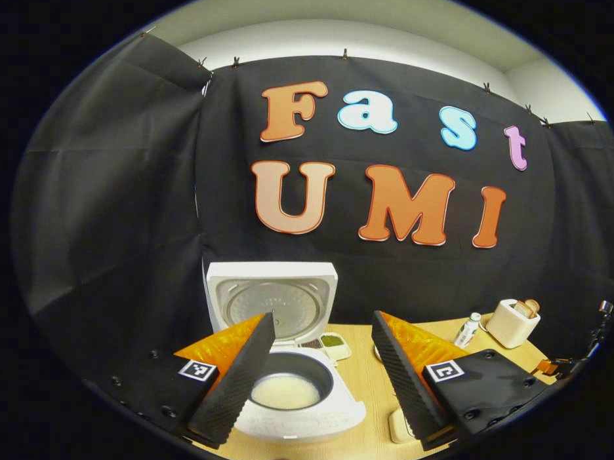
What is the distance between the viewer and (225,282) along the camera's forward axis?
33.7 centimetres

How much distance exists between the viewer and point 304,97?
72.3cm

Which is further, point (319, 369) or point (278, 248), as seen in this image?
point (278, 248)

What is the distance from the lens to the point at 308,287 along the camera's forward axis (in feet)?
1.233

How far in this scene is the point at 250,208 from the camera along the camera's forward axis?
0.866m

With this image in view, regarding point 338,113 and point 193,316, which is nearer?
point 338,113

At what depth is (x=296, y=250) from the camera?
0.860 meters

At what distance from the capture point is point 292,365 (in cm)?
42.6

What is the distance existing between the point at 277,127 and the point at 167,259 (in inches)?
29.26

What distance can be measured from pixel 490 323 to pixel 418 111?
108.9cm

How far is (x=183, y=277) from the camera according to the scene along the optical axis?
77.8 cm

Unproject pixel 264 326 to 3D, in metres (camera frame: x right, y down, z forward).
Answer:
(-0.031, 0.075, 0.128)

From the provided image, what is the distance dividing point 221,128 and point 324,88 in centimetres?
49.6

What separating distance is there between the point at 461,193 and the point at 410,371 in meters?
0.884

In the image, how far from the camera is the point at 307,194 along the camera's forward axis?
79.5 cm

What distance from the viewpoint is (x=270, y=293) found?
0.367m

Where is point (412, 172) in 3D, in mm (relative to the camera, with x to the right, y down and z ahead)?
(402, -255, 704)

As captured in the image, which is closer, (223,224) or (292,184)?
(292,184)

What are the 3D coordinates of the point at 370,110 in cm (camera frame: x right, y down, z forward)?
(24.7, -55.3, 69.4)

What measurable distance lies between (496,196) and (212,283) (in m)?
1.093

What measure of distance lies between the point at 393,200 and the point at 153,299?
100.6 centimetres
